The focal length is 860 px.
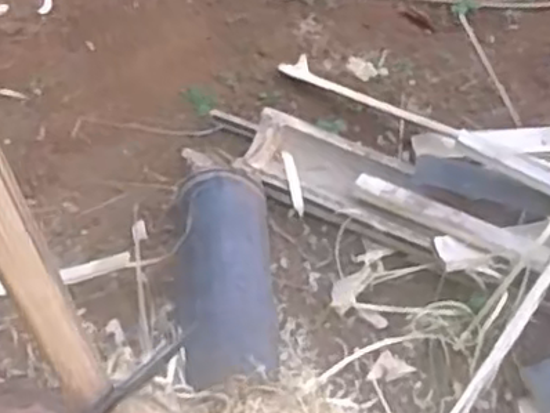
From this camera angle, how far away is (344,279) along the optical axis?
88.3 cm

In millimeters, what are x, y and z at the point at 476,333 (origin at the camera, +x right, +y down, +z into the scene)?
(196, 123, 829)

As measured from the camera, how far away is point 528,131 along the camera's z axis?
1.008 m

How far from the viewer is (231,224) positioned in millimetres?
849

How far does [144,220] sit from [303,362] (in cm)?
22.8

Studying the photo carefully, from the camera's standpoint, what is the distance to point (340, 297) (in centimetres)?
87.1

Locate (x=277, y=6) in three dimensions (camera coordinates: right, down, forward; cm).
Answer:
(0.3, -27.1, 114.9)

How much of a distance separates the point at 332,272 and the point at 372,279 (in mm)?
45

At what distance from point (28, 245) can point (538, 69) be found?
2.724 ft

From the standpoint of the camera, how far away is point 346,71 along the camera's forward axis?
1083 millimetres

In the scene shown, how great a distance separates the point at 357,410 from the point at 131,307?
242mm

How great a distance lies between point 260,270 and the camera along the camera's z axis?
0.823 metres

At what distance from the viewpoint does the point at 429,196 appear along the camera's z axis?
90.4 centimetres

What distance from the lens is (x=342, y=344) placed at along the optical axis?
2.759 feet

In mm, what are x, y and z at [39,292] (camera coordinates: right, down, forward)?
(-128, 46, 482)

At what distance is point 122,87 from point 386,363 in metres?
0.465

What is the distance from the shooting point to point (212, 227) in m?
0.842

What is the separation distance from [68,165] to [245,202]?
0.220 metres
